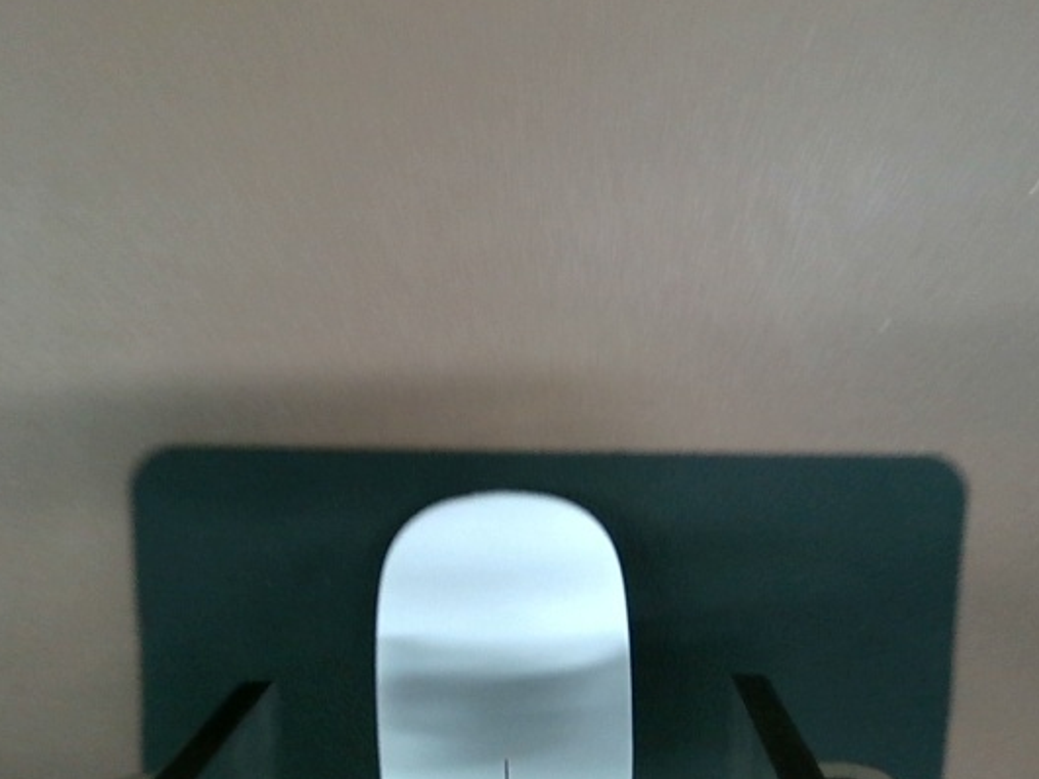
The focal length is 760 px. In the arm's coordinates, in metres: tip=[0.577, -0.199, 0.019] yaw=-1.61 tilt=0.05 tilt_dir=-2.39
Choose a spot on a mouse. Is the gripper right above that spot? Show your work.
Mouse: pixel (505, 682)
Where the gripper would land: (509, 676)
Offset right in the picture ≈ -0.001 m
Offset up in the picture ≈ -0.002 m
Picture right, in the arm's axes = (cos(yaw), sin(yaw)) = (cos(-1.61), sin(-1.61)) = (-0.039, -0.999)
Picture up, in the arm's axes = (-sin(yaw), cos(yaw)) = (0.999, -0.039)
Move = offset right · picture right + offset up · picture up = -0.001 · (-0.039, -0.999) + (-0.002) · (0.999, -0.039) = (-0.002, 0.001) m
New position = tip + move = (0.577, -0.199) + (-0.002, 0.001) = (0.575, -0.198) m
Distance to move = √((-0.002)² + 0.001²) = 0.002 m
Lined up (within 0.02 m)? 0.002 < 0.02, so yes
